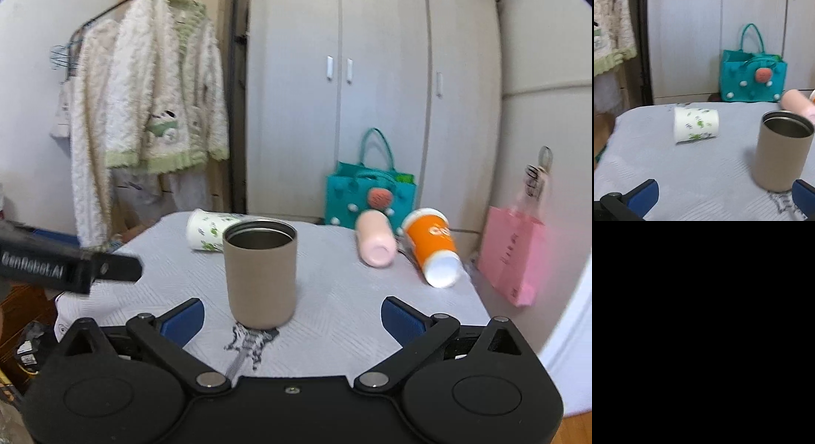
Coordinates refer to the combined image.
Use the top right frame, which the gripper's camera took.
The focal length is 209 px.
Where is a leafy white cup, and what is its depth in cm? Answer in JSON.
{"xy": [697, 125], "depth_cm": 37.4}
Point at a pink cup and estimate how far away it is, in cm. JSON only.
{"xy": [800, 104], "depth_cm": 47.2}
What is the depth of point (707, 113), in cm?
38.7
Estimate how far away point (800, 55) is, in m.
1.113
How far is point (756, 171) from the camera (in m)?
0.308
